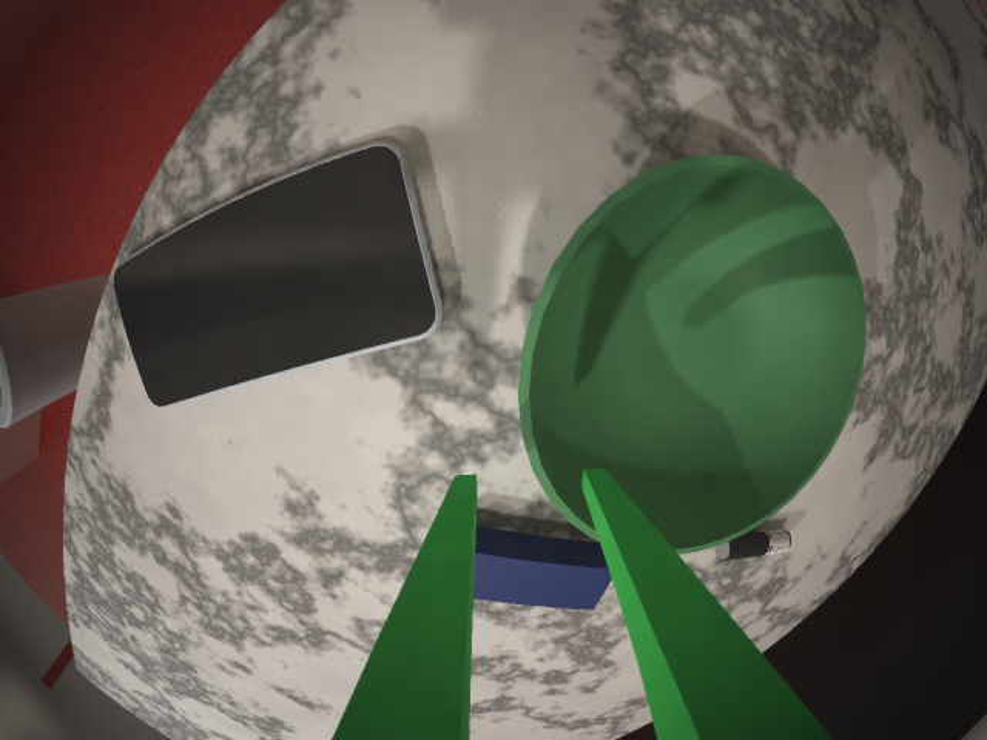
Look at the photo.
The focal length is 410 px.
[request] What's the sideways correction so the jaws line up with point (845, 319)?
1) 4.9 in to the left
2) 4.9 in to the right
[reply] 2
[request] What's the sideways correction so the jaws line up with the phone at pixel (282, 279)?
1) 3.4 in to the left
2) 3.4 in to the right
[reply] 1
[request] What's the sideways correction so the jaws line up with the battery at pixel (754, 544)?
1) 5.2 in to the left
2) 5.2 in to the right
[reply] 2
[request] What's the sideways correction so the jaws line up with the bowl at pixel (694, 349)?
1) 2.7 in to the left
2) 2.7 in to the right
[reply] 2
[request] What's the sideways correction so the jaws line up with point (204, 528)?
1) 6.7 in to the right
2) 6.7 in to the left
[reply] 2
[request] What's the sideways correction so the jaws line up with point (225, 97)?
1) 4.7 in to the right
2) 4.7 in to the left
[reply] 2
